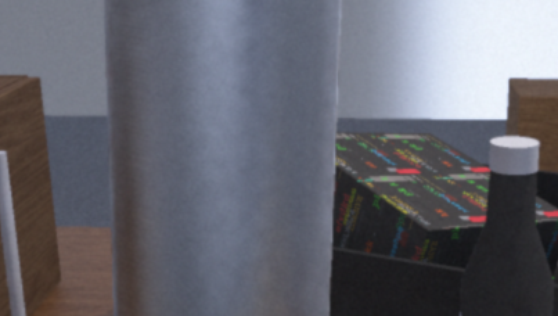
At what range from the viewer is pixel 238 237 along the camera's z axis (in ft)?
1.00

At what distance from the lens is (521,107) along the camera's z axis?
271.0 cm

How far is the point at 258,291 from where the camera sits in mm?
309

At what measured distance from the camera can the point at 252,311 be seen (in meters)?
0.31
